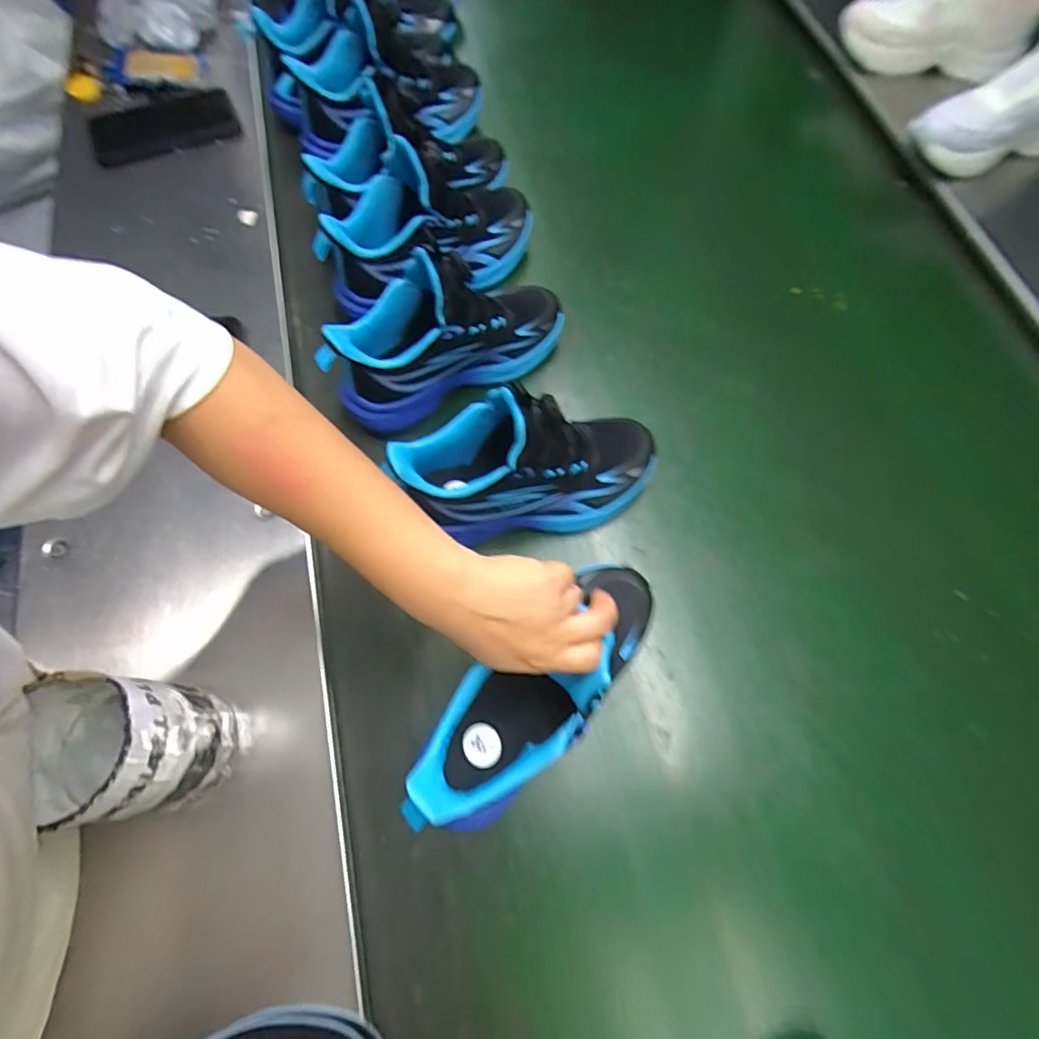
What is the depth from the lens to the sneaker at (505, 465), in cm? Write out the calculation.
Opposite edges: (387, 472), (653, 437)
Physical span across the view ≈ 22.2 cm
Span in pixels = √((653 − 387)² + (472 − 437)²) = 268 px
Focal length ≈ 540 px
Distance = focal length × physical span / span in pixels = 540 × 22.2 / 268 = 44.7 cm
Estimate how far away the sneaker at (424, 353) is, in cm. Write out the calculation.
Opposite edges: (347, 413), (547, 289)
Physical span across the view ≈ 21.8 cm
Span in pixels = √((547 − 347)² + (413 − 289)²) = 235 px
Distance = focal length × physical span / span in pixels = 540 × 21.8 / 235 = 50.1 cm
